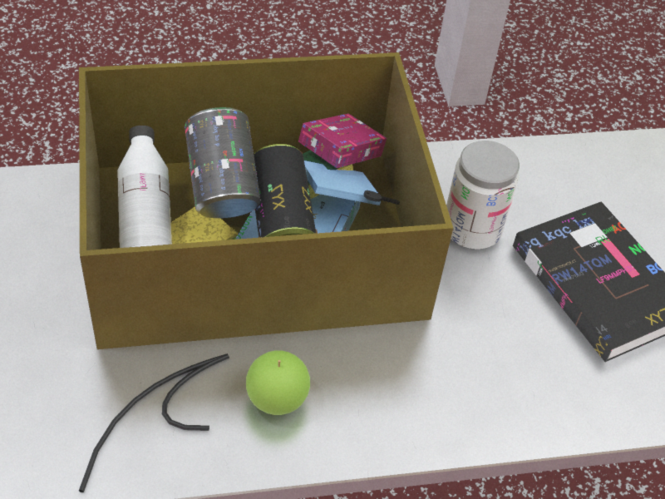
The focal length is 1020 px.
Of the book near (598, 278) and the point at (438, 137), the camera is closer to the book near (598, 278).
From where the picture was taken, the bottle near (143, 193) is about 1.19 metres away.
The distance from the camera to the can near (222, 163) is 1.13 metres.
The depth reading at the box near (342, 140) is 1.27 metres.
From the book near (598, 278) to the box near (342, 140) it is 0.36 metres.
